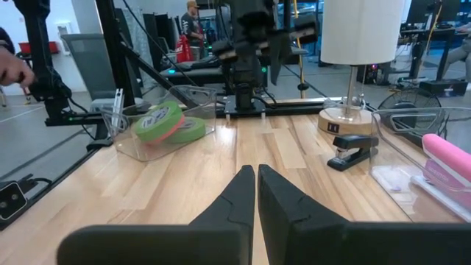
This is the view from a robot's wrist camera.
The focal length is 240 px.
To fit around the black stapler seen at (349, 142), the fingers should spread 59 millimeters.
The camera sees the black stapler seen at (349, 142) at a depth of 425 millimeters.
